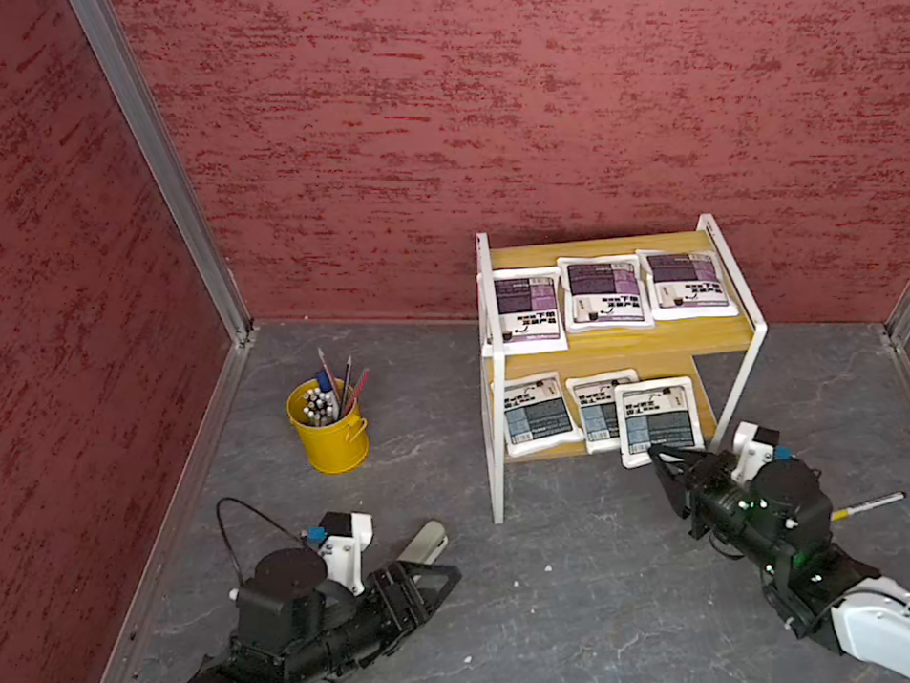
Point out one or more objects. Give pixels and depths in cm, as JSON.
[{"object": "pens in bucket", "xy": [328, 399], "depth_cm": 100.0}]
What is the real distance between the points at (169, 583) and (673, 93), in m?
0.959
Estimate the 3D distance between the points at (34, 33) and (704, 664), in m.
1.068
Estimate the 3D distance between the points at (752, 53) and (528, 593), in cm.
76.4
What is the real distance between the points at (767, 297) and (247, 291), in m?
0.922
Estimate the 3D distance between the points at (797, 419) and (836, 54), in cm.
52.9
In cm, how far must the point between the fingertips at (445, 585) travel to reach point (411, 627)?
10.3
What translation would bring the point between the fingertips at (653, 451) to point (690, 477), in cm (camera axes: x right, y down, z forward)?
2.3, 1.8, -10.2
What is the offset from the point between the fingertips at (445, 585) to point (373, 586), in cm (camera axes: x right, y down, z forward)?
-5.5, -2.4, -9.0
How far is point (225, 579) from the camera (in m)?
0.930
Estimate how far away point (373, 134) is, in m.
0.983
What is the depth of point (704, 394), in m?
0.929
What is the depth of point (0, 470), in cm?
72.0
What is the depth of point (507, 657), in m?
0.867
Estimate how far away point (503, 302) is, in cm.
77.2
